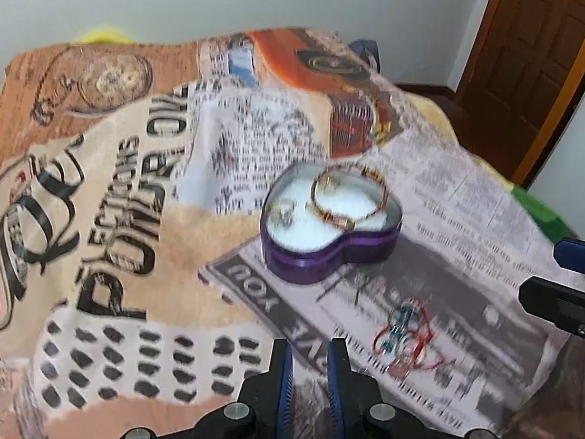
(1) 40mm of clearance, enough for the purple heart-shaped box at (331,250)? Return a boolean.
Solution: false
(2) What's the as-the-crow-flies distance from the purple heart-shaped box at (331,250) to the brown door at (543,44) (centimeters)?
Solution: roughly 196.2cm
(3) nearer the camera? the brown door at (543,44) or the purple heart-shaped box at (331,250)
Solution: The purple heart-shaped box is nearer.
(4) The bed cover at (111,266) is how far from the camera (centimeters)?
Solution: Around 16.1cm.
